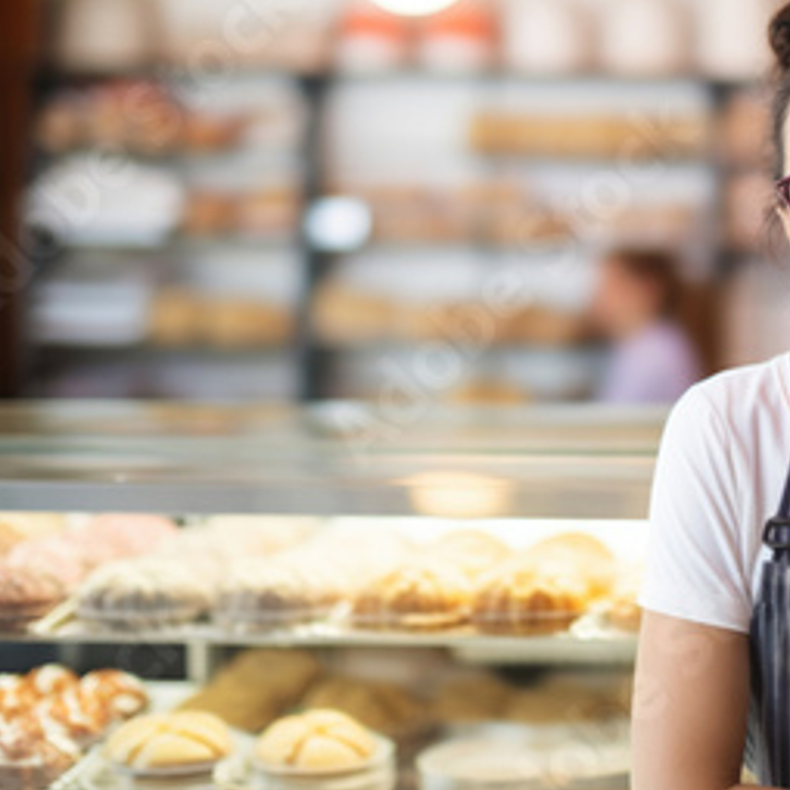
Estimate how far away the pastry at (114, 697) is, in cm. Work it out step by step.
Edge pixels: (82, 688), (146, 689)
Physical size ≈ 8.6 cm
Apparent size = √((146 − 82)² + (689 − 688)²) = 64 px
Focal length ≈ 1290 px
Distance from the camera = focal length × physical size / apparent size = 1290 × 8.6 / 64 = 173.3 cm
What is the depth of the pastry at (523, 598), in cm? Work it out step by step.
Edge pixels: (473, 601), (587, 601)
Physical size ≈ 15.2 cm
Apparent size = 587 − 473 = 114 px
Distance from the camera = focal length × physical size / apparent size = 1290 × 15.2 / 114 = 172.0 cm
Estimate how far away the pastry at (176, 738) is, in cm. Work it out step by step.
Edge pixels: (104, 747), (232, 737)
Physical size ≈ 16.9 cm
Apparent size = √((232 − 104)² + (747 − 737)²) = 128 px
Distance from the camera = focal length × physical size / apparent size = 1290 × 16.9 / 128 = 170.3 cm
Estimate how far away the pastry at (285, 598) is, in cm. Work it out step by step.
Edge pixels: (216, 597), (343, 590)
Physical size ≈ 17.0 cm
Apparent size = √((343 − 216)² + (597 − 590)²) = 127 px
Distance from the camera = focal length × physical size / apparent size = 1290 × 17.0 / 127 = 172.7 cm
